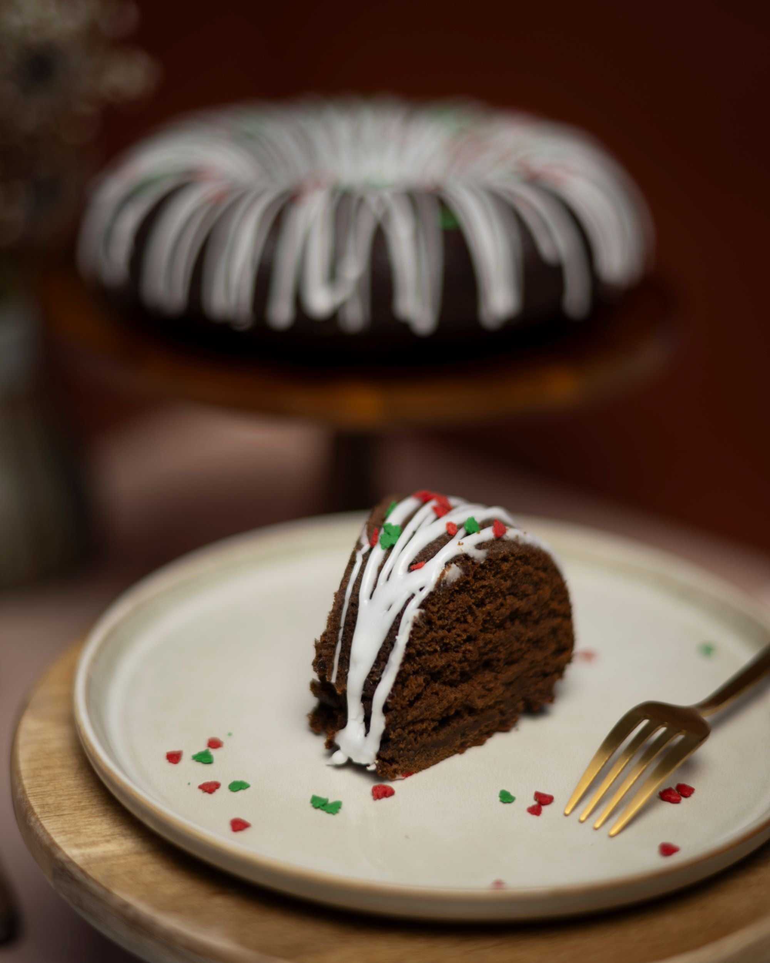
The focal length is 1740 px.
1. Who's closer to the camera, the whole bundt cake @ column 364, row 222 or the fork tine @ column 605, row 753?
the fork tine
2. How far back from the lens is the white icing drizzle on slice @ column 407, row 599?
approx. 20.4 inches
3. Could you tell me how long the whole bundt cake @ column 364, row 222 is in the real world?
approx. 9.2 inches
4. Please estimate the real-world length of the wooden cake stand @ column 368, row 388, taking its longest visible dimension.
approx. 9.4 inches
